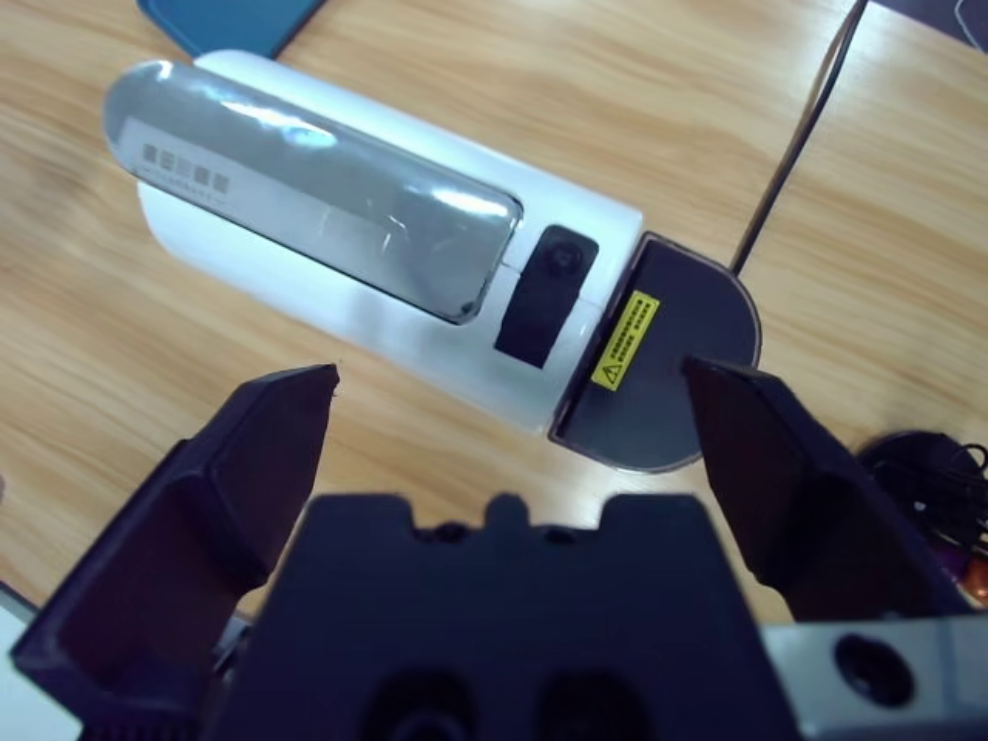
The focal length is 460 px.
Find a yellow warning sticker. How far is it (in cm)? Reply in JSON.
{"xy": [639, 312], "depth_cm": 20.5}
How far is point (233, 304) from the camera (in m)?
0.405
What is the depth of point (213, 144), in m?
0.167
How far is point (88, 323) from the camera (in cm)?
41.9
